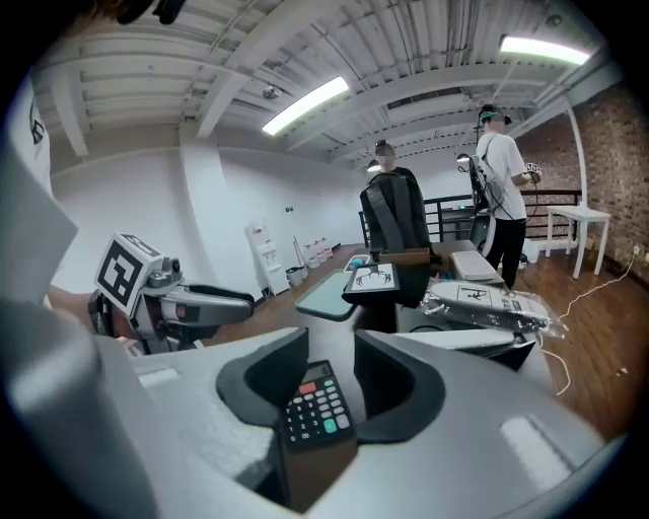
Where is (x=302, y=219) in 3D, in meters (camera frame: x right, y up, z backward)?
(-0.578, 0.785, -3.346)

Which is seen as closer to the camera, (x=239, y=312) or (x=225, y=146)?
(x=239, y=312)

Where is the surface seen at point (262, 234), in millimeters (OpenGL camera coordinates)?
(-1051, 315, -2300)

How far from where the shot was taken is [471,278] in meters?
0.334

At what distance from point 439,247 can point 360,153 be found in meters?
5.146

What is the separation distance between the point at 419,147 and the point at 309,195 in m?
4.078

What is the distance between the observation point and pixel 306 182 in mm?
3428

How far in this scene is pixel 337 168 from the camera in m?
4.438

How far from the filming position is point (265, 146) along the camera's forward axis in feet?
8.005

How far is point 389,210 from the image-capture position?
0.596 meters

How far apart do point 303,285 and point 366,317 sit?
2.273 m

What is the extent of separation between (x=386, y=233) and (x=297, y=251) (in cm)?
275.8

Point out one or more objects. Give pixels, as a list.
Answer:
- calculator (310, 405)

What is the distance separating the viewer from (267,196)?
2.634m

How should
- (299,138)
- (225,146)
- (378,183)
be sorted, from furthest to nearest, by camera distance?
(299,138), (225,146), (378,183)

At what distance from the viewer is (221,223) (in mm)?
1806

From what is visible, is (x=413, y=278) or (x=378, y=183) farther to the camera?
(x=378, y=183)

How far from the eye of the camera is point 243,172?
2235mm
